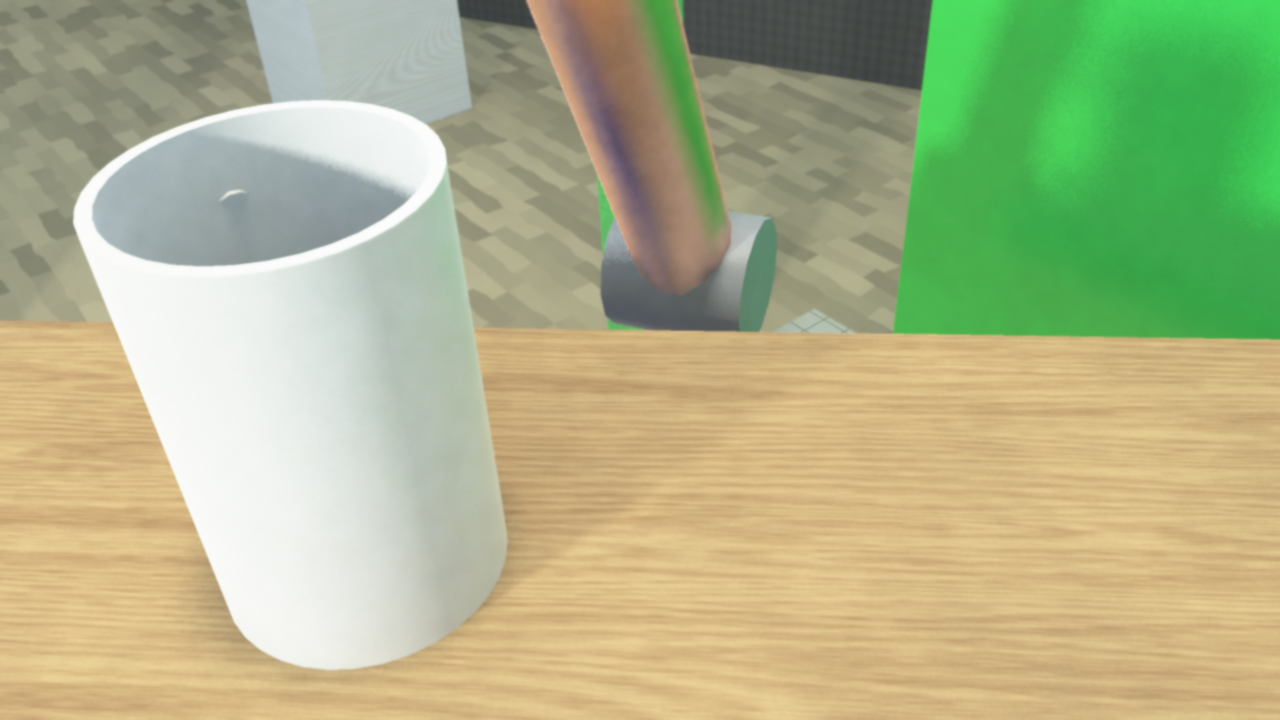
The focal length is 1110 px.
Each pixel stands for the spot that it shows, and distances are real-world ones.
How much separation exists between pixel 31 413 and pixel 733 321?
269 mm

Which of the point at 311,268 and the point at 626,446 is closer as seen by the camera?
the point at 311,268

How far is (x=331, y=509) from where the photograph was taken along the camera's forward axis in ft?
0.738

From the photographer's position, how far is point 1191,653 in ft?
0.816

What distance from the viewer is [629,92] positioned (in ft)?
1.204

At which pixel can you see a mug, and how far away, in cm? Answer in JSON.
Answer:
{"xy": [309, 369], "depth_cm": 20.4}

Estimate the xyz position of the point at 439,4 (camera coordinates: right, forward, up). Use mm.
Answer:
(-490, 2725, 869)

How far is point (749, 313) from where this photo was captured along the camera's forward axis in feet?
1.628

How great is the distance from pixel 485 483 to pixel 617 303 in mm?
250

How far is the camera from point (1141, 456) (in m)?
0.299

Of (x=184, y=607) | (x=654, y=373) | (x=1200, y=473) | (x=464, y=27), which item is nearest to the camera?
(x=184, y=607)

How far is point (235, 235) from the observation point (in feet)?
0.833

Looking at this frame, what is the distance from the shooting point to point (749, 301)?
1.613 ft

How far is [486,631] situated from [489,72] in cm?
300.3

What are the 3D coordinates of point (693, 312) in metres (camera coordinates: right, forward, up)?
(0.023, 0.486, 0.021)

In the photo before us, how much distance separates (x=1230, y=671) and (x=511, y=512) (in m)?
0.172

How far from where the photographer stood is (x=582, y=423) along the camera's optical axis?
32.0cm

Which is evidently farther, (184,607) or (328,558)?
(184,607)
